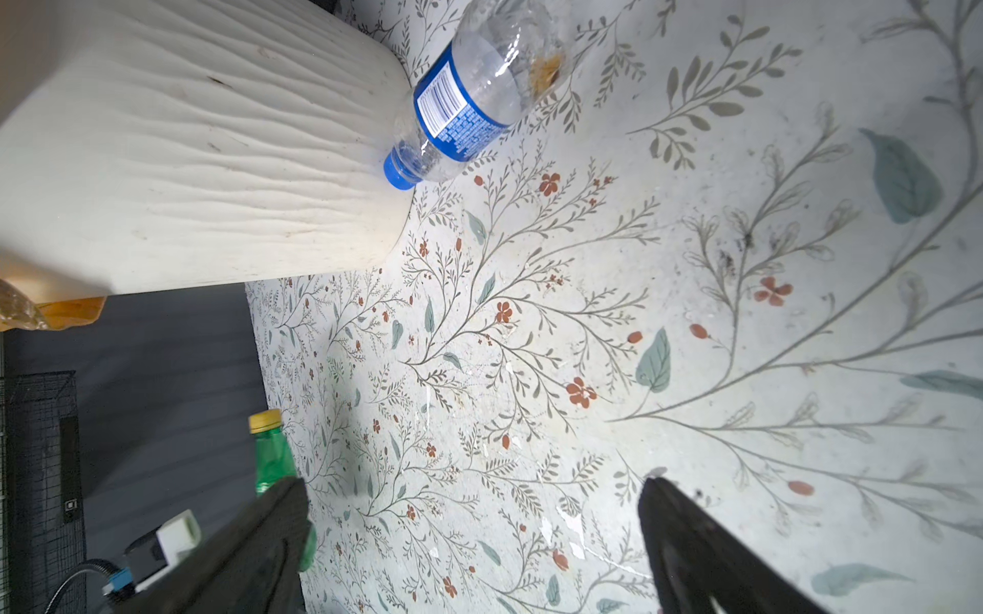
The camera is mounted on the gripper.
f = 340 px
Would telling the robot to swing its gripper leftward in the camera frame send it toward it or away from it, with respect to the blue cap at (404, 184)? toward it
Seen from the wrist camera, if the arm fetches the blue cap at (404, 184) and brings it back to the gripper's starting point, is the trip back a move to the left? no
